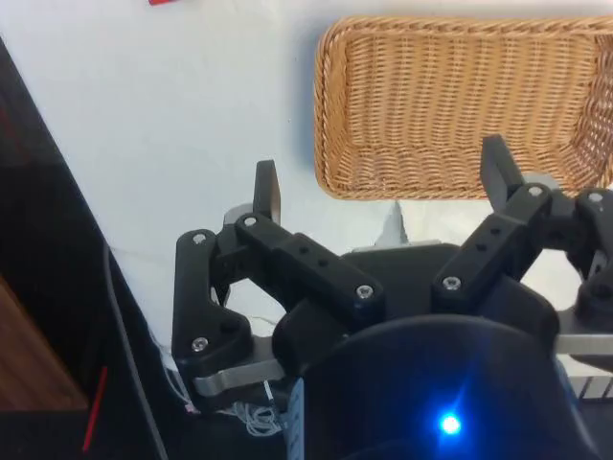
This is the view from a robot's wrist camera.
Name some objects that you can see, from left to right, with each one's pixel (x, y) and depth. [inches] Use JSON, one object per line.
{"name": "red object", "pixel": [94, 413], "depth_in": 44.2}
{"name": "brown wicker basket", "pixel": [405, 106], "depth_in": 23.2}

